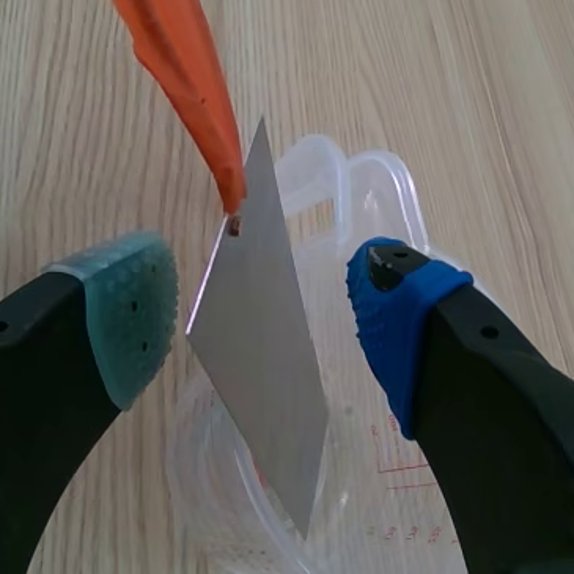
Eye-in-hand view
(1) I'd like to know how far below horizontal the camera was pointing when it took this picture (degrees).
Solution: 56
